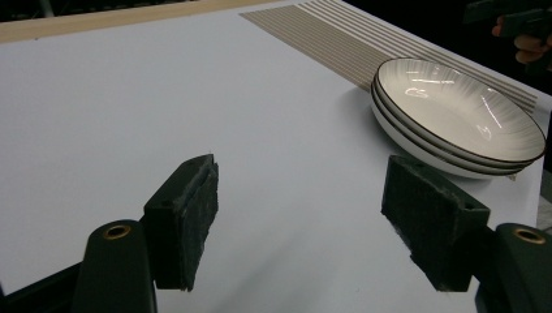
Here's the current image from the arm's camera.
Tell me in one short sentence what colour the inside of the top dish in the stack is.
The inside of the top dish is white.
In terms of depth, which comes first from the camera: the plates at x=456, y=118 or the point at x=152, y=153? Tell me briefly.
That would be the point at x=152, y=153.
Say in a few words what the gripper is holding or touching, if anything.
Nothing at all
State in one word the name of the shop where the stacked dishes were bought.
Unknown
